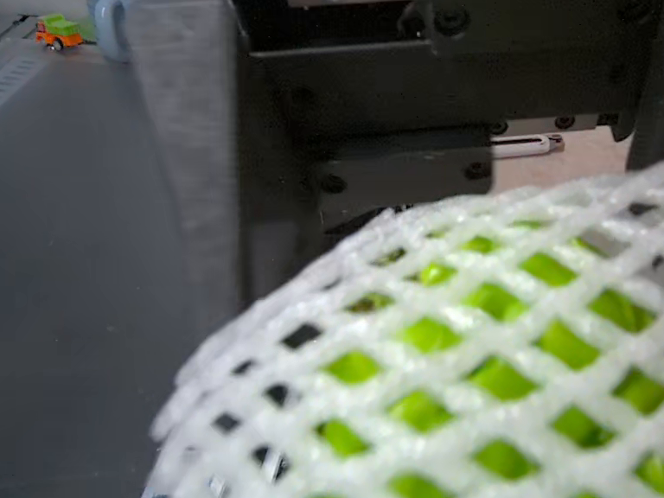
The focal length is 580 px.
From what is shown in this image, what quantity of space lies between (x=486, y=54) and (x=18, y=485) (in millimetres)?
441

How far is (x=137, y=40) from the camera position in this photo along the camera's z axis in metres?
0.12

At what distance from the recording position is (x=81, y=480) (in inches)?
17.76

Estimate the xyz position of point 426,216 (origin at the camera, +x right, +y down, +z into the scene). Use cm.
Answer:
(1.5, -0.5, 8.7)

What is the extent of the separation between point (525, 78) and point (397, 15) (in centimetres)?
3.3

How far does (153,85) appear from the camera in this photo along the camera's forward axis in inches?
4.45

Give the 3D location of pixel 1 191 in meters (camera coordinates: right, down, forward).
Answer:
(-0.299, -0.055, 0.662)

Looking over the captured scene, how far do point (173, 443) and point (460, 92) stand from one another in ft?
0.30

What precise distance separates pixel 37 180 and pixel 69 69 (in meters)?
0.20

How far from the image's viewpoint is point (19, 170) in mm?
678

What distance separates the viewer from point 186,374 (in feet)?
0.30

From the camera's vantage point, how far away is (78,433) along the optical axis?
1.555ft

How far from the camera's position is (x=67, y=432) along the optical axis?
475 mm

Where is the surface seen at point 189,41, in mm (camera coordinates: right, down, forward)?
(-24, -35, 113)

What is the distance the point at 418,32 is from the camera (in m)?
0.13

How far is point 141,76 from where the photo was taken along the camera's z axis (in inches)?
4.50
